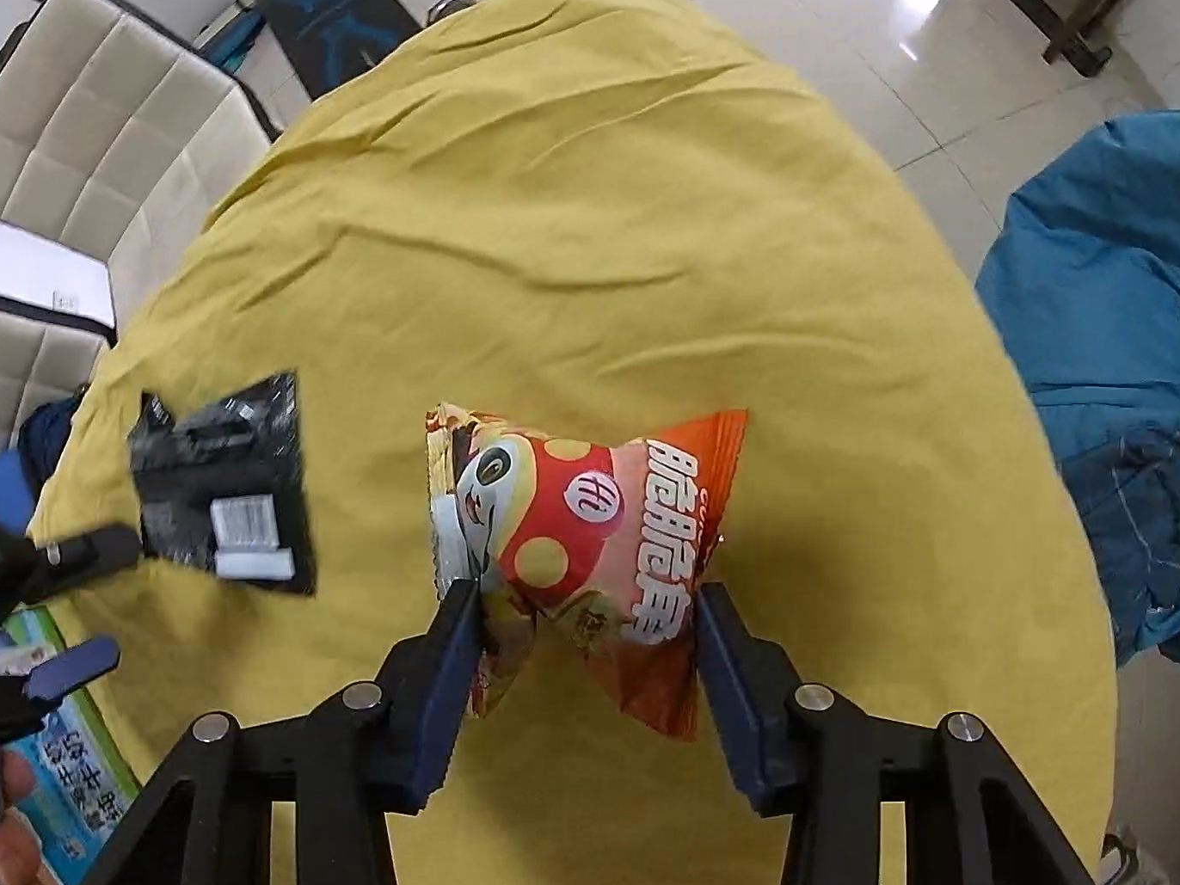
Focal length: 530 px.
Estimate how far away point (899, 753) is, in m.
0.062
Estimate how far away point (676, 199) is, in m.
0.143
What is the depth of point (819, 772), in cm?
5.7
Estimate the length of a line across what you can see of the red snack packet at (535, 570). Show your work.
Physical size: about 5.9 cm
Endpoints: (437, 568), (699, 575)
Size in the image = sqrt((699 - 437)^2 + (575 - 568)^2) = 262 px
